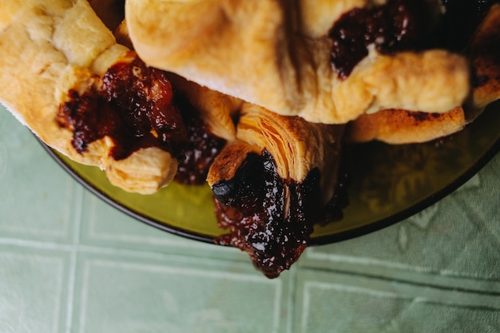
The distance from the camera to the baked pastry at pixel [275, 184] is 27.0 cm.
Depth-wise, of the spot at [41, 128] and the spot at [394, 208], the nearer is the spot at [41, 128].
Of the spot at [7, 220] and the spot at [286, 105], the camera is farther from the spot at [7, 220].
